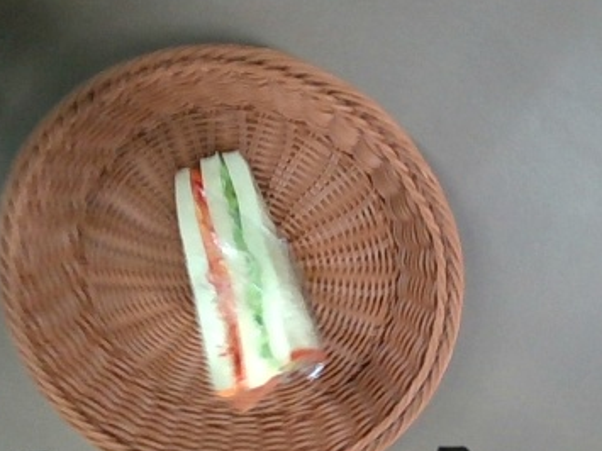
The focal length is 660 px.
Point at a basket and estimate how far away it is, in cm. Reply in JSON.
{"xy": [94, 333], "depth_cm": 45.7}
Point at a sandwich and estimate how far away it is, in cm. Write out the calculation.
Position in the image: (245, 275)
Endpoints: (192, 291), (288, 257)
Apparent size = sqrt((288 - 192)^2 + (291 - 257)^2) = 102 px
Actual size ≈ 5.8 cm
Distance from the camera = focal length * actual size / apparent size = 660 * 5.8 / 102 = 37.5 cm
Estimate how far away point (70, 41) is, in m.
0.425
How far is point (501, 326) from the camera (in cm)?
45.9
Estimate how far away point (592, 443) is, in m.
0.479
